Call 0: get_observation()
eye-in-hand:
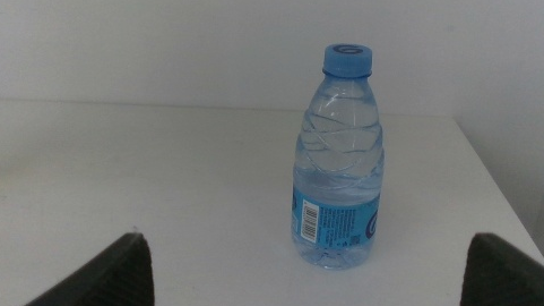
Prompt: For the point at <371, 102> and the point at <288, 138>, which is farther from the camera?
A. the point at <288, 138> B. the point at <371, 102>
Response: A.

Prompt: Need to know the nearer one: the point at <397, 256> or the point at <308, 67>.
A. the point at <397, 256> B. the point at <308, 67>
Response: A.

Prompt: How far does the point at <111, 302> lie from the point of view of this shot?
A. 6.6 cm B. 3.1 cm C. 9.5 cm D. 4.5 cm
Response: C.

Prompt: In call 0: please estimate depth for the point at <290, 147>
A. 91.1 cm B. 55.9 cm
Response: B.

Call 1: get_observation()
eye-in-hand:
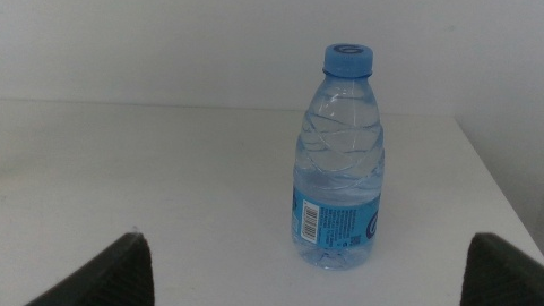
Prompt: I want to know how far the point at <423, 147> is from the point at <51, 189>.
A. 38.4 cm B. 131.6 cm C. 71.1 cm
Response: A.

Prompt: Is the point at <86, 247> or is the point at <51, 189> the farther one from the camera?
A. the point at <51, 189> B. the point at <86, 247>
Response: A.

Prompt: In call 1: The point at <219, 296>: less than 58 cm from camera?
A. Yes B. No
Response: A.

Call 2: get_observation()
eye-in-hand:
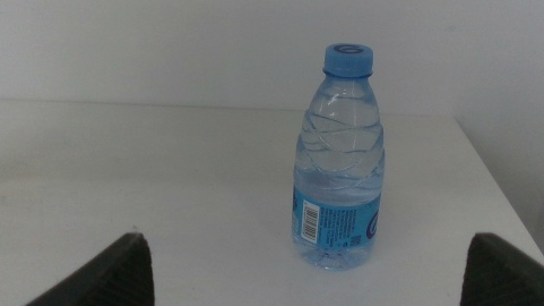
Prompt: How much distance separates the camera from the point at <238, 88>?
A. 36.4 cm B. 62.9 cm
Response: B.

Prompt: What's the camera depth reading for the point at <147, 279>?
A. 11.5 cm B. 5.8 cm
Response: A.

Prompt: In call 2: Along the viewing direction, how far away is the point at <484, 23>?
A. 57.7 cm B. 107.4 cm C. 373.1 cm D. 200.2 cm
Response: A.

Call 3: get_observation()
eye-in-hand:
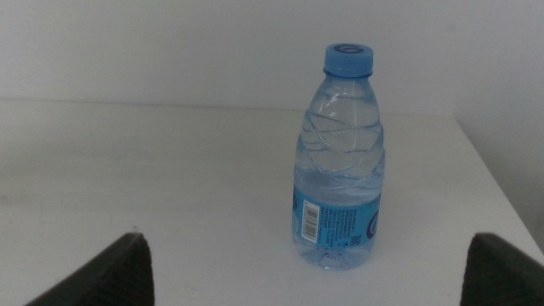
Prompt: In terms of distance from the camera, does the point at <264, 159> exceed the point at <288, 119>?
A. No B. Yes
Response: A.

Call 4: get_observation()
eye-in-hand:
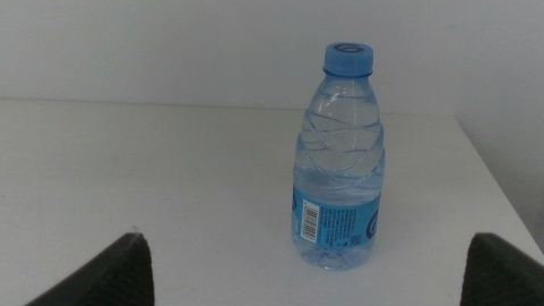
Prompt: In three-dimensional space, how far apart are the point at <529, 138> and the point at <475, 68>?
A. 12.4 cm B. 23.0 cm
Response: A.

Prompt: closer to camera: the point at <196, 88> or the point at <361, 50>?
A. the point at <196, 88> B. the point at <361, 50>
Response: B.

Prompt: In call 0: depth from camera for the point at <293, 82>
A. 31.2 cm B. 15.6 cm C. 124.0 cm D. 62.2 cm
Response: D.

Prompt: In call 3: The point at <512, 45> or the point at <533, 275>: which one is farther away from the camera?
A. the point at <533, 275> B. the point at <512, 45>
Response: B.

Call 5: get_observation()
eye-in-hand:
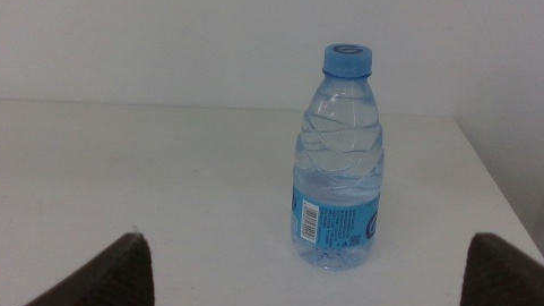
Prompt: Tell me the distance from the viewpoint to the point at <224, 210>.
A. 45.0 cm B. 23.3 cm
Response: A.

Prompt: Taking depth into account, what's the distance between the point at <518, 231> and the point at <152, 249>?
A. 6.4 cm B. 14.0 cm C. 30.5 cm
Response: C.

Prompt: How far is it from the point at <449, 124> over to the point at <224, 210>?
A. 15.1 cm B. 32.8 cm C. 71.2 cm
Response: B.

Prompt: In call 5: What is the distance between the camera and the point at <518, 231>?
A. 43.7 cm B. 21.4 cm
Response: A.

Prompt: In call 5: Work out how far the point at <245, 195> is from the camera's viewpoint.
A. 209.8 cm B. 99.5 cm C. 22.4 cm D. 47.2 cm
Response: D.

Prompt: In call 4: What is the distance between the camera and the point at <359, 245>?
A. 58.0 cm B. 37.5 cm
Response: B.

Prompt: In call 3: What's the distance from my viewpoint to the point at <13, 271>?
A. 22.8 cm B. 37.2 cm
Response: B.

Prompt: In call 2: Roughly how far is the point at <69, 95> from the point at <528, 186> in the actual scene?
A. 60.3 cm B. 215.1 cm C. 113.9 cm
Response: A.

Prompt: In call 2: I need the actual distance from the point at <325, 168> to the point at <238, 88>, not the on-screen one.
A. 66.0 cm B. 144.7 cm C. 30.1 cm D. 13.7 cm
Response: C.

